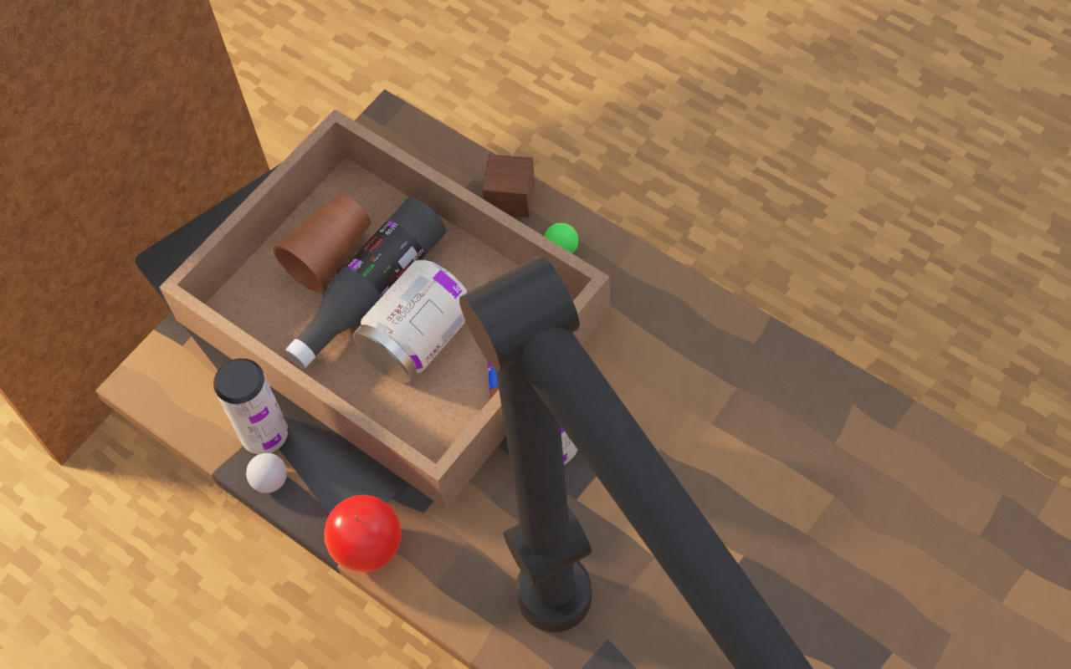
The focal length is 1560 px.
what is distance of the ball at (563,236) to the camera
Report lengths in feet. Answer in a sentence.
From the viewpoint of this photo, the ball at (563,236) is 5.8 feet away.
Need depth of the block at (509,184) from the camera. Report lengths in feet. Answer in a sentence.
Relative to the camera, the block at (509,184) sits at a depth of 5.9 feet.
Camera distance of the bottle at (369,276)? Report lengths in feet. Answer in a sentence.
Measured from the camera, the bottle at (369,276) is 5.7 feet away.
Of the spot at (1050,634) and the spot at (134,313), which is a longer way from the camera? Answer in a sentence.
Between the spot at (1050,634) and the spot at (134,313), the object deeper in the scene is the spot at (134,313).
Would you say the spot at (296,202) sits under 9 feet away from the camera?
Yes
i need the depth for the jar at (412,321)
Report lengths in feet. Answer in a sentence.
The estimated depth of the jar at (412,321) from the camera is 5.5 feet.
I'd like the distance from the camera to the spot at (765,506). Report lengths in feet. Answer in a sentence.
In camera coordinates, the spot at (765,506) has a depth of 5.4 feet.
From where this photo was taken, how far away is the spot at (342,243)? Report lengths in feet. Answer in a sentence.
The estimated depth of the spot at (342,243) from the camera is 5.8 feet.
